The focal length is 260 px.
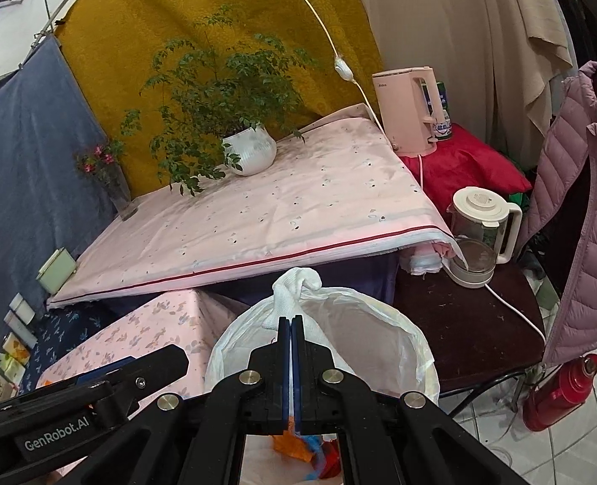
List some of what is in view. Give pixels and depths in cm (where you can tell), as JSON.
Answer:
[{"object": "red flask", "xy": [560, 393]}, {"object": "white kettle", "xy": [482, 226], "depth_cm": 43.3}, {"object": "tiled floor", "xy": [564, 442]}]

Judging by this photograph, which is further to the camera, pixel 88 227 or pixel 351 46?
pixel 88 227

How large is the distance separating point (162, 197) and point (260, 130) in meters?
0.60

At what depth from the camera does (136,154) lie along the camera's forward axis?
103.2 centimetres

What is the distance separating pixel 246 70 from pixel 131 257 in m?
0.60

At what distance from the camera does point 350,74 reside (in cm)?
51.2

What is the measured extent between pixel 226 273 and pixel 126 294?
0.994 ft

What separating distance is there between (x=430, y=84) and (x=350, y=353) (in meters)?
0.62

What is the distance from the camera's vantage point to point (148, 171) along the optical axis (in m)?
1.10

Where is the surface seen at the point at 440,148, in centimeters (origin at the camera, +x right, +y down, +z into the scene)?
(39.4, -26.7, 62.1)

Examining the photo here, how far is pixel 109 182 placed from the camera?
97.7 cm

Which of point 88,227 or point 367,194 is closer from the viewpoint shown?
point 367,194

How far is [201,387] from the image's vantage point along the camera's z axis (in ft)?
0.92

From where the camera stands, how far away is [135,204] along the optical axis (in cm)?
111.0

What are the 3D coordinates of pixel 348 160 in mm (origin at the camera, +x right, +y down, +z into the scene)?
(121, -199, 607)

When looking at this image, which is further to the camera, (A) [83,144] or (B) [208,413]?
(A) [83,144]

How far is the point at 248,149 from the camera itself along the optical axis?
698 millimetres

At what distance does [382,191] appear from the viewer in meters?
0.44
